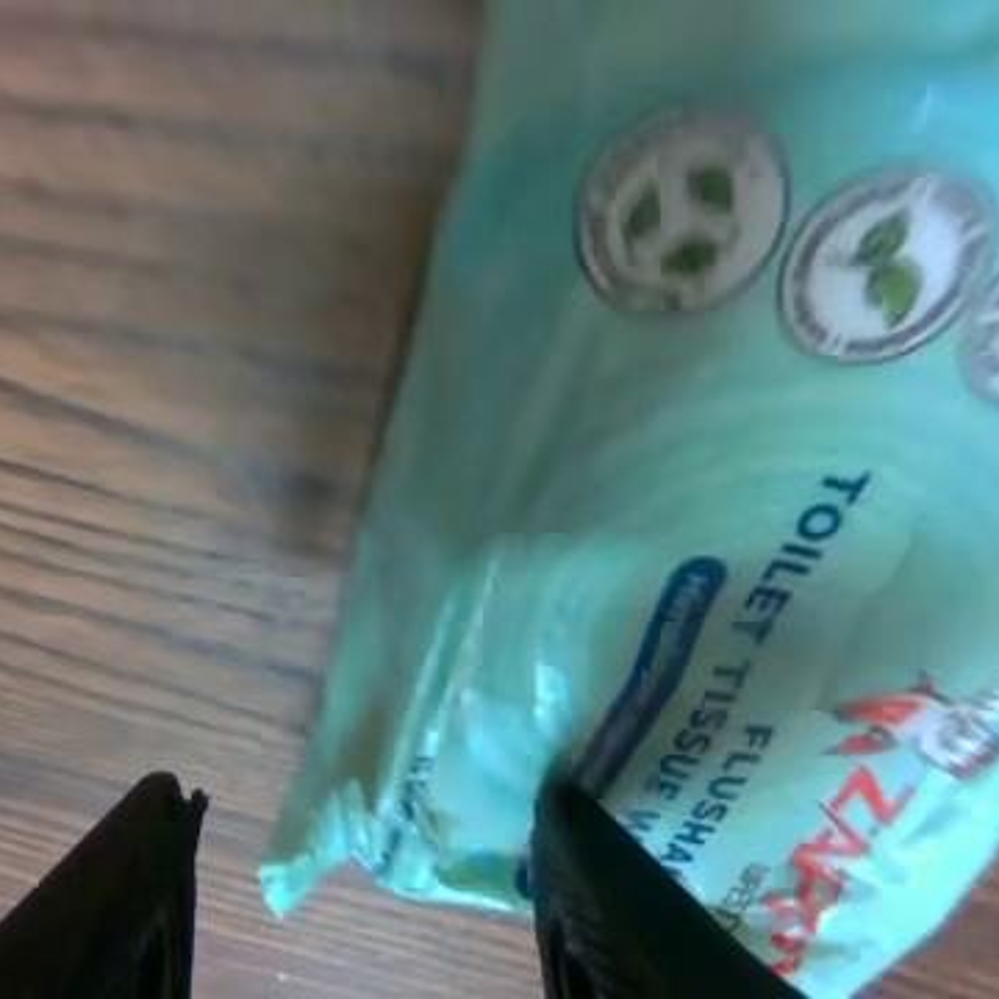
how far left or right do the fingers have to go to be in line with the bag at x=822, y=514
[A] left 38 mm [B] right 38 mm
[B]
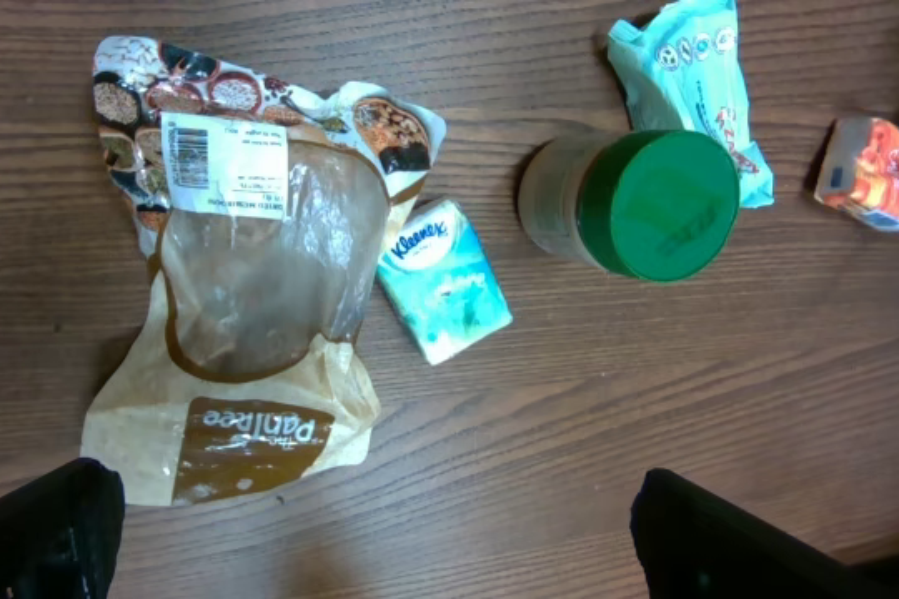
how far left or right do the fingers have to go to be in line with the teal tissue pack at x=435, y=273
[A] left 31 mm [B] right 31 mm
[B]
